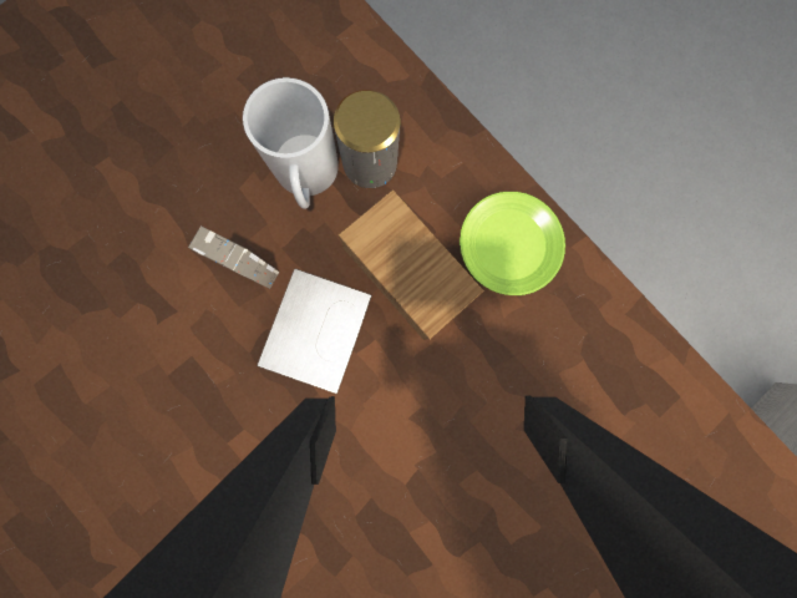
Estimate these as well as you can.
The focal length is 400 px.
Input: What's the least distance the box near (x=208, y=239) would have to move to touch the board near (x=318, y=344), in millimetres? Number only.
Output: 19
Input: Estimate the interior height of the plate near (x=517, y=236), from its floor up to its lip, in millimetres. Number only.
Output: 10
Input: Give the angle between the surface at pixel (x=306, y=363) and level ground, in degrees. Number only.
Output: 0
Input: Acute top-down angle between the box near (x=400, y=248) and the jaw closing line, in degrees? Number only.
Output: 49
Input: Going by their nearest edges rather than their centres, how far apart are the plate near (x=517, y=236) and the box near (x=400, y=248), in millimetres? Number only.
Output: 19
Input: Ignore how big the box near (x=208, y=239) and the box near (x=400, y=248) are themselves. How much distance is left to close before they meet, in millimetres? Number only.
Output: 90
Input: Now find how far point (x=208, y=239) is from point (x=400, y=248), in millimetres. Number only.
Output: 202
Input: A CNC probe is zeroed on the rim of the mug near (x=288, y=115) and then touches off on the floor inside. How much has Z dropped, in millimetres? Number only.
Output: 107
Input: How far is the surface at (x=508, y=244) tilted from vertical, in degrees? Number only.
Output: 90
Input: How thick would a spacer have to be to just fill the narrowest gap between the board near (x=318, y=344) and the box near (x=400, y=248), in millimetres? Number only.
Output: 13
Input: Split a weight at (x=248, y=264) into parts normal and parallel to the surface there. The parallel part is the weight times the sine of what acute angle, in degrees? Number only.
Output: 90
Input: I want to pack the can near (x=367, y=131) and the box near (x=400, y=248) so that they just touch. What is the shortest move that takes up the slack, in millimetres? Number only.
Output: 34
